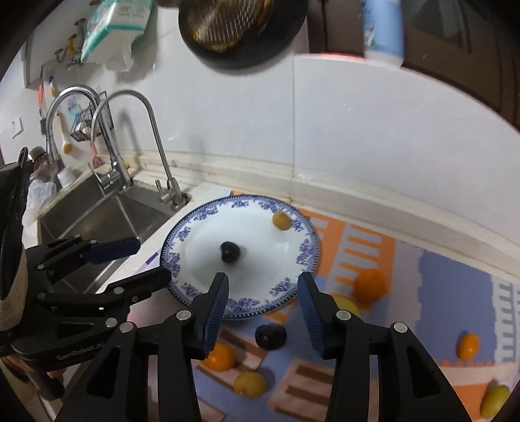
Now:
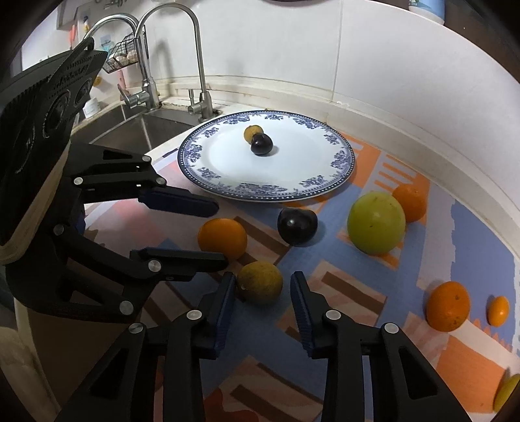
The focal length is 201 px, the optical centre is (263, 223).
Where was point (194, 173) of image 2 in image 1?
[179, 291]
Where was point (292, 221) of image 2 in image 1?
[265, 337]
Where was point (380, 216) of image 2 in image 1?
hidden
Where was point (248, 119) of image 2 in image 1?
[216, 211]
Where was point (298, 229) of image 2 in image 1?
[271, 342]
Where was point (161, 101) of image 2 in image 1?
[132, 176]
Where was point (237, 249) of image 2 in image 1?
[228, 365]
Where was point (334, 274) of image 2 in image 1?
[306, 366]
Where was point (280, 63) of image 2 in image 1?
[238, 139]
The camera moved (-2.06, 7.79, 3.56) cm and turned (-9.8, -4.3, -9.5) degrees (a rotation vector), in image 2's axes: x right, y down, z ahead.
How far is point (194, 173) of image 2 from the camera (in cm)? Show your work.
Same point in image 1: (179, 291)
Lens distortion: too large to triangulate
Estimated depth ~ 19.2 cm
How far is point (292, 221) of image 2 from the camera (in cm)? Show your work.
Same point in image 1: (265, 337)
Lens distortion: too large to triangulate
Estimated depth ~ 14.1 cm
